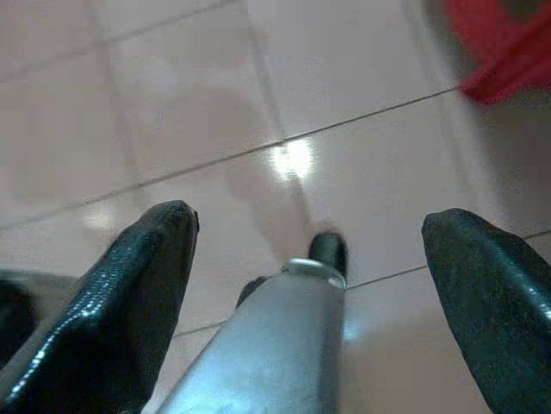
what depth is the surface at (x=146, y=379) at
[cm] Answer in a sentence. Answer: The depth is 7.0 cm.
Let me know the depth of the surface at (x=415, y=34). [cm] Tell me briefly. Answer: 65.4 cm, roughly.
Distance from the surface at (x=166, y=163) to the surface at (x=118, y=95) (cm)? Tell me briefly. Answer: approx 16.9 cm
